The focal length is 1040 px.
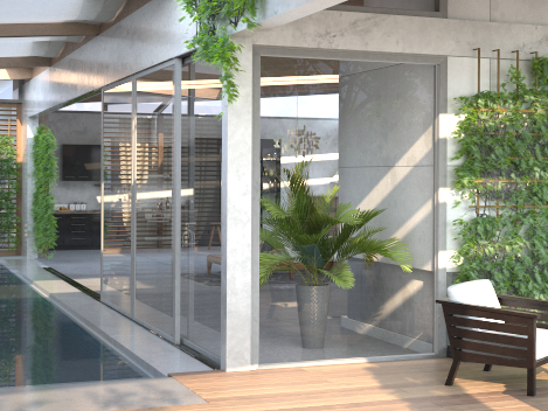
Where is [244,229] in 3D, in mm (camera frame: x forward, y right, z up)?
(8416, -236, -193)

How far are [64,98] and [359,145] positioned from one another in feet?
26.9

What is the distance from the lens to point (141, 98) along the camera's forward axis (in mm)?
11195

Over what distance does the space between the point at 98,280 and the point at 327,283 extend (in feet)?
25.9

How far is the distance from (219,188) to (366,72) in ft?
5.26

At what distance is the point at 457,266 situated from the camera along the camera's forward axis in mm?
9054

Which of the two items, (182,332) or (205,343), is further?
(182,332)

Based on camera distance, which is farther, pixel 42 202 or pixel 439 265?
pixel 42 202

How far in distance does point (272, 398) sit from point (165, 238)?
10.6 ft

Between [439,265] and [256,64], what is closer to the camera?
[256,64]

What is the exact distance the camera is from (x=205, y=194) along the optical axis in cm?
927

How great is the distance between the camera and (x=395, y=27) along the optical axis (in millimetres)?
8839

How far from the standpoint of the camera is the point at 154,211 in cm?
1066

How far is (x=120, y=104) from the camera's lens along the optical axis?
12.2 m

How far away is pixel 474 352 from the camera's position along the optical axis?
7771mm

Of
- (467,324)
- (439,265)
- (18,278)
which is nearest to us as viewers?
(467,324)

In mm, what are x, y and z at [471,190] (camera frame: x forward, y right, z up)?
(9184, 1758, 131)

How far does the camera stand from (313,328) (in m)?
8.71

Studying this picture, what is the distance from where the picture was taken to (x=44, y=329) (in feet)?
37.0

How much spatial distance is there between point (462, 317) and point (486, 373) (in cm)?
79

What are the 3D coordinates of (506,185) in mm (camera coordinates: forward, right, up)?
(9143, 2063, 182)

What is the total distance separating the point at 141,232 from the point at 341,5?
377cm

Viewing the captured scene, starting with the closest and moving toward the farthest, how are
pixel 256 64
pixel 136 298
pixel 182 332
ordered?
pixel 256 64 → pixel 182 332 → pixel 136 298
